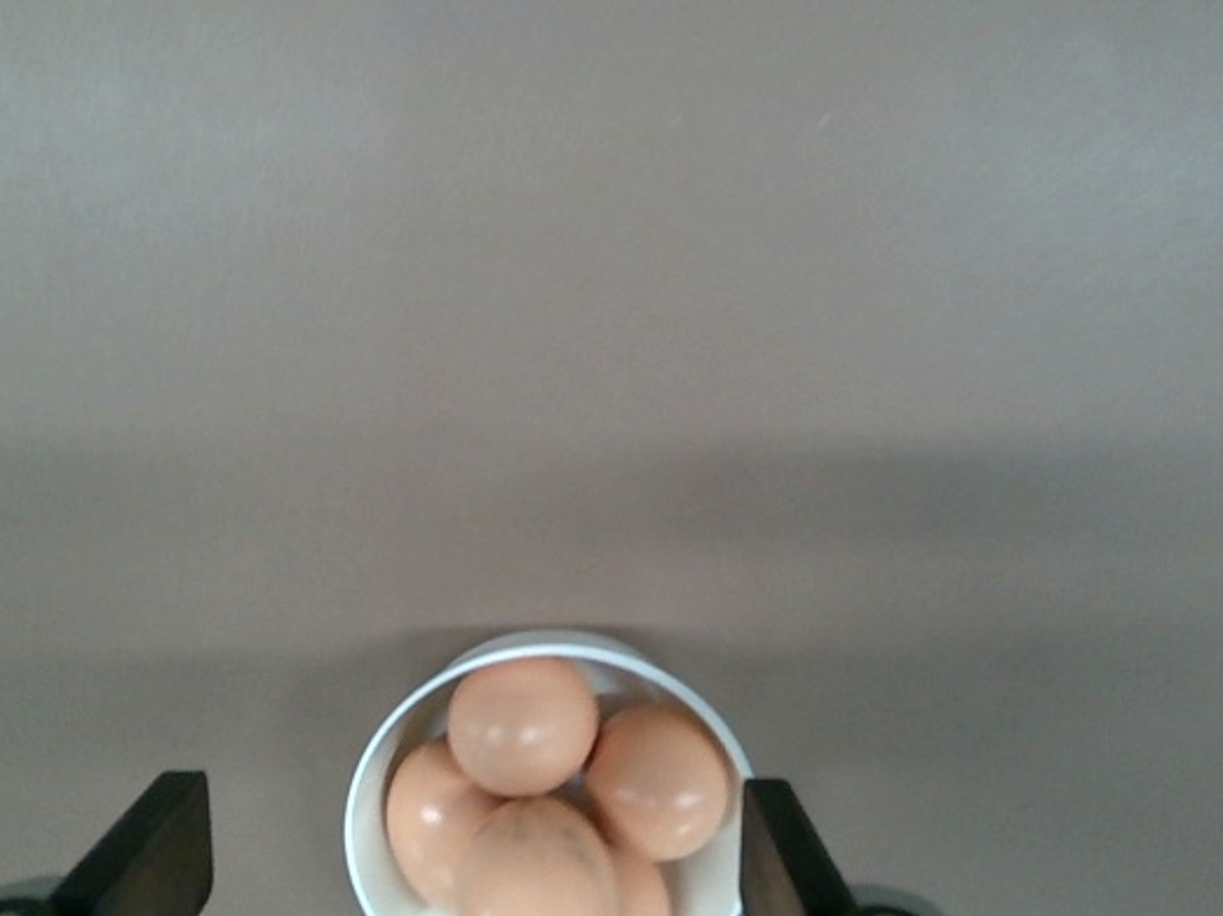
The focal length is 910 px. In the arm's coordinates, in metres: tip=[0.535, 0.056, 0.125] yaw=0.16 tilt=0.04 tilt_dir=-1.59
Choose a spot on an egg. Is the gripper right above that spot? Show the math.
Egg: pixel (522, 724)
Going straight down, the gripper lands at: (508, 591)
Error right in the image ≈ 0.005 m
Error up in the image ≈ -0.022 m
Image right, in the arm's axes = (cos(yaw), sin(yaw)) = (cos(0.16), sin(0.16)) = (0.987, 0.159)
Image up, in the arm's axes = (-sin(yaw), cos(yaw)) = (-0.159, 0.987)
Move = error right × image right + error up × image up = 0.005 × (0.987, 0.159) + (-0.022) × (-0.159, 0.987) = (0.008, -0.021) m
Goal = tip + move = (0.535, 0.056) + (0.008, -0.021) = (0.543, 0.035) m
Distance to move = √(0.008² + (-0.021)²) = 0.022 m
Lined up (within 0.02 m)? 0.022 ≥ 0.02, so no
